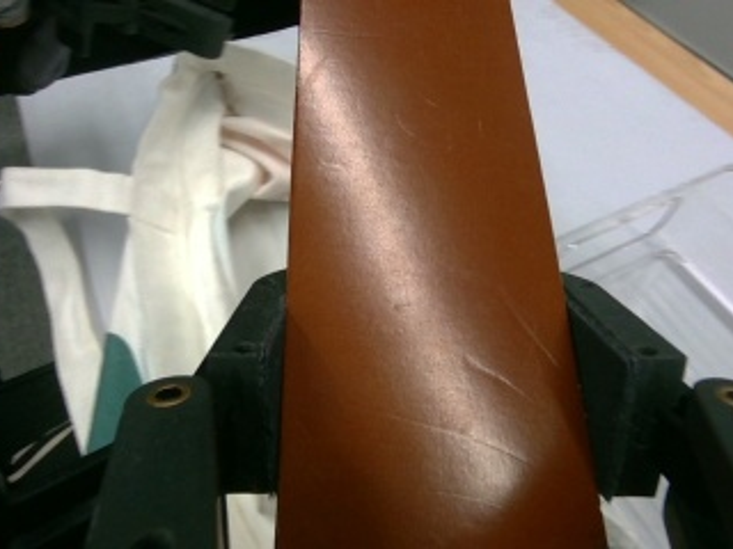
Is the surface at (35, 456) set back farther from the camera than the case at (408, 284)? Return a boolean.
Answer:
true
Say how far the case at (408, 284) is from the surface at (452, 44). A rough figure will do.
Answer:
6 centimeters
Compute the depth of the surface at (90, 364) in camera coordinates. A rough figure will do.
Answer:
28 centimeters
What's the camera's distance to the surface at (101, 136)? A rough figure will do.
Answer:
38 centimeters
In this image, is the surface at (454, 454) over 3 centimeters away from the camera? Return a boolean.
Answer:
true
